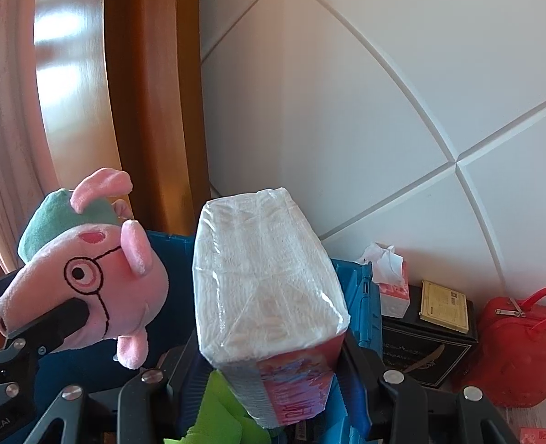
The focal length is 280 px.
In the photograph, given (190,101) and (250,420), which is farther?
(190,101)

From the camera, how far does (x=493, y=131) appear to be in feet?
1.100

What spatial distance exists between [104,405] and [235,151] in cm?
52.9

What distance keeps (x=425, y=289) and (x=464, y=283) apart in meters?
0.097

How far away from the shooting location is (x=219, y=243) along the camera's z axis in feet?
0.372

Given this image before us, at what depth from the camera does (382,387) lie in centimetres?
6.6

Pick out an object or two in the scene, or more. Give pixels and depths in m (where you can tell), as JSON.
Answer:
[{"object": "black box", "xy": [426, 344], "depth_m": 0.415}, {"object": "tissue box", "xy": [393, 292], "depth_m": 0.416}, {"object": "red bag", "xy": [521, 348]}, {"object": "white padded wall", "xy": [430, 93], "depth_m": 0.360}]

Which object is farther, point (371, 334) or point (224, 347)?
point (371, 334)

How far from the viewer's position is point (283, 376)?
9.0 cm

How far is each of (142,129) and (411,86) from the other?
0.469m

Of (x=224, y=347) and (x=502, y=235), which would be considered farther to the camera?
(x=502, y=235)

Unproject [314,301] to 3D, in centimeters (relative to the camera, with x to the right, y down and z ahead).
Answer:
(1.4, 2.6, 8.8)

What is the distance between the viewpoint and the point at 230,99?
0.499 meters

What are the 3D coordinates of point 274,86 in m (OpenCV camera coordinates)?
(0.003, -0.242, 0.458)

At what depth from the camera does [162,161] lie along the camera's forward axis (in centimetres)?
49.5

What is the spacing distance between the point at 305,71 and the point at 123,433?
0.496 metres

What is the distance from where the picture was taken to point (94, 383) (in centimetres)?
31.6

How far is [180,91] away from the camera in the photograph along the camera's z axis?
407 millimetres
